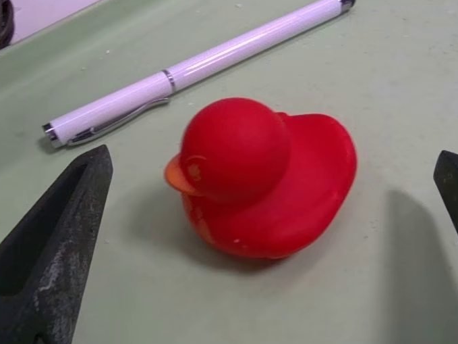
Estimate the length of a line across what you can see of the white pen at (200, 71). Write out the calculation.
Real size ≈ 13.1 cm
Edge pixels: (49, 140), (355, 1)
Size in the image = √((355 − 49)² + (140 − 1)²) = 336 px
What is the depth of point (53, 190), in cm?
9.9
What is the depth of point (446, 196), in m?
0.118
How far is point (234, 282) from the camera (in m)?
0.136
